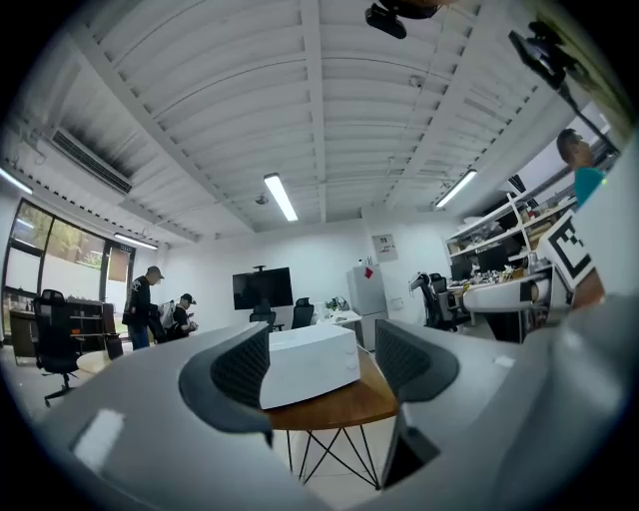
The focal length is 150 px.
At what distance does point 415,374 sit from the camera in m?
0.046

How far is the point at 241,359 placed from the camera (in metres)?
0.054

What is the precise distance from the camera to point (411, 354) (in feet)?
0.171

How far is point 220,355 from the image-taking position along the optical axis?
4.4cm

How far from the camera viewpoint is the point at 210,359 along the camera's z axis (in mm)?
40

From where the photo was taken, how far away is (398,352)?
6.1cm

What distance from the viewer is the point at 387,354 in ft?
0.231
